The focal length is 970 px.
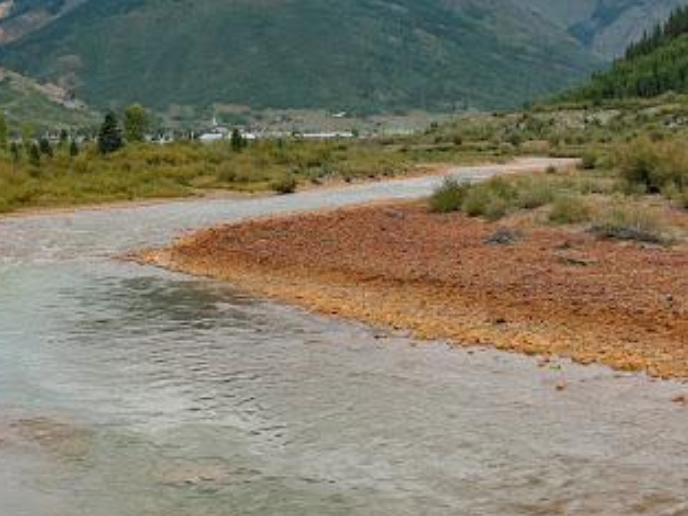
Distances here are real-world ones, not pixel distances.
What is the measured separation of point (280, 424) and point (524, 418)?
227cm

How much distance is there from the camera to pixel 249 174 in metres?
49.3

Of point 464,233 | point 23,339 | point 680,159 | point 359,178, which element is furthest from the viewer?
point 359,178

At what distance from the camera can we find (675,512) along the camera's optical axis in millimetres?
6657

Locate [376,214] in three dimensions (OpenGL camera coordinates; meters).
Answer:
(0.91, 1.20, -26.32)

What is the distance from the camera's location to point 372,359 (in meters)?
11.6

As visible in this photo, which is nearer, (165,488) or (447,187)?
(165,488)

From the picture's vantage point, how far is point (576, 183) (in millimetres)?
28487

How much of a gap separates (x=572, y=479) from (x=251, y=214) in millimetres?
25739

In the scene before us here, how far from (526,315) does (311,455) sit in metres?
5.89

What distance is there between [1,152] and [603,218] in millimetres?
37657

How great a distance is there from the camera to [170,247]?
79.3 ft

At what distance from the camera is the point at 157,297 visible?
1689 cm

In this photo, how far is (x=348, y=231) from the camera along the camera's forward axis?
75.0ft

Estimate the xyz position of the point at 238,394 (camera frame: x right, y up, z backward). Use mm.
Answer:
(-1096, -1422, -10253)

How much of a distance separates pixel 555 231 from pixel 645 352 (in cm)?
918

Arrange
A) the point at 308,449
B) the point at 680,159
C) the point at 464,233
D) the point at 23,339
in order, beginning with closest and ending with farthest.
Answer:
the point at 308,449 < the point at 23,339 < the point at 464,233 < the point at 680,159

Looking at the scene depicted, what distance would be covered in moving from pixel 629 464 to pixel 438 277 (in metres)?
8.60

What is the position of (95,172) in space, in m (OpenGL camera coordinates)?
(-11.58, 4.03, -45.73)

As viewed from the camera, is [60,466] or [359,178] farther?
[359,178]

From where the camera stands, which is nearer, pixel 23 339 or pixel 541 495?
pixel 541 495

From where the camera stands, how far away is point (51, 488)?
7.67m

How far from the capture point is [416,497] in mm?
7210
